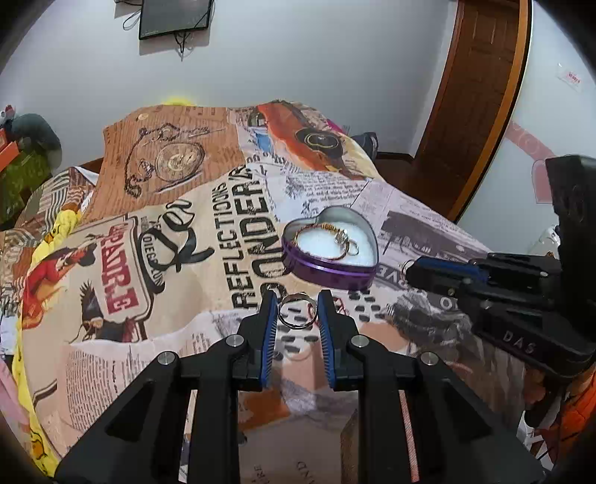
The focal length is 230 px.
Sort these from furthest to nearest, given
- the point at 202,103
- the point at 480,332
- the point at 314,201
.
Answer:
the point at 202,103, the point at 314,201, the point at 480,332

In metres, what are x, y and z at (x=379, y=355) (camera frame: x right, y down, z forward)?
(0.029, 0.041, 0.070)

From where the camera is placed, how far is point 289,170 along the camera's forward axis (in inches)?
18.23

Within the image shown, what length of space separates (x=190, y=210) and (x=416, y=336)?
1.058 feet

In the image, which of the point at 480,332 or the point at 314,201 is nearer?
the point at 480,332

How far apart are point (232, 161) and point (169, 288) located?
0.345 meters

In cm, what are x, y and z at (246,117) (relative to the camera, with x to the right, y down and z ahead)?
(-18.1, -42.6, 69.8)

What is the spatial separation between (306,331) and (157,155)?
1.724 ft

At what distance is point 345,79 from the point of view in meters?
1.299

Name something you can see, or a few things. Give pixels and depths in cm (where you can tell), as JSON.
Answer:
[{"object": "bed", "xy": [428, 223], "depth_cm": 29.9}, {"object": "purple heart-shaped tin", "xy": [330, 247], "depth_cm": 23.1}, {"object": "silver ring", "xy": [297, 312]}, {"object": "printed blanket", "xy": [179, 260], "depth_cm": 21.7}]

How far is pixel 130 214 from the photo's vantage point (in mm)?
365

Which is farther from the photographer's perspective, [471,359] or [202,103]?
[202,103]

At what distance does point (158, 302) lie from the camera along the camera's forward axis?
7.55 inches

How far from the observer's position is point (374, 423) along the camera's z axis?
0.139 feet

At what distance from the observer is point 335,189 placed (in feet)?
1.116

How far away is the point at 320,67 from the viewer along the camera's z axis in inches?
46.56

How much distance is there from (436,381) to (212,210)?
274 mm

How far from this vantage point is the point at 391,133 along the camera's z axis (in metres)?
1.799
